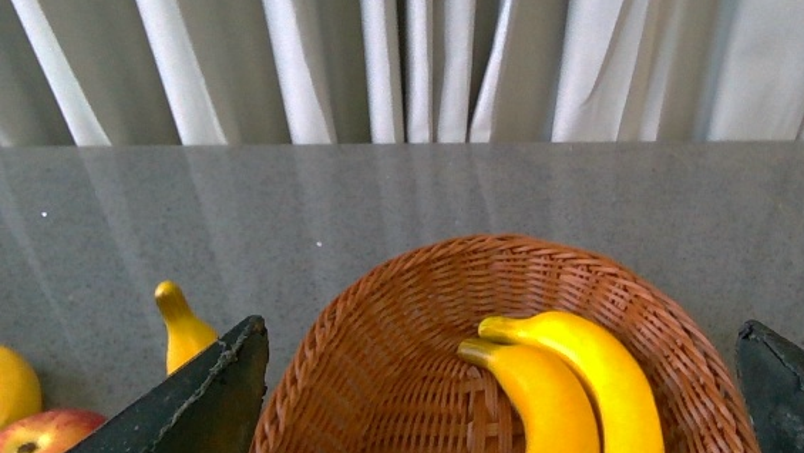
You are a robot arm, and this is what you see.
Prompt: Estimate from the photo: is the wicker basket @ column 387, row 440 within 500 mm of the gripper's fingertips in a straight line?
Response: Yes

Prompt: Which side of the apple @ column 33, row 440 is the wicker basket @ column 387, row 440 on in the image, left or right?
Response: Right

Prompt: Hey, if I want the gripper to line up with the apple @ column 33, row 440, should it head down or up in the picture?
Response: Down

